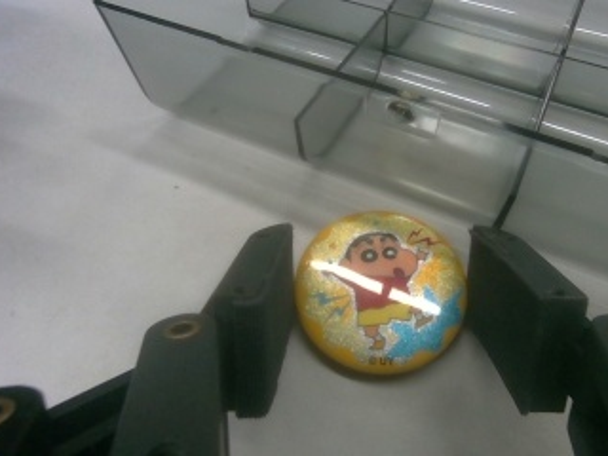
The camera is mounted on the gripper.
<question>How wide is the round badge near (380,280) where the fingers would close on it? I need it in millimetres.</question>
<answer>36 mm</answer>
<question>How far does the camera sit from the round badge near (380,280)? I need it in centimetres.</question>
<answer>9 cm</answer>
